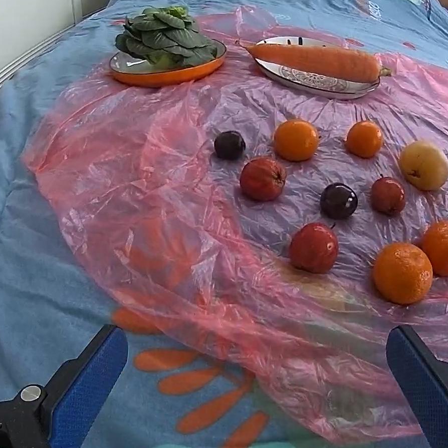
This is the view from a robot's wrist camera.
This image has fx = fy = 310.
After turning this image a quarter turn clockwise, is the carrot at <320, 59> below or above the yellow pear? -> Above.
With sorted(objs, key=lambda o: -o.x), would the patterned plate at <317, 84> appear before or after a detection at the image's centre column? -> Before.
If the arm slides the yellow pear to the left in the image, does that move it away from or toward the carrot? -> Toward.
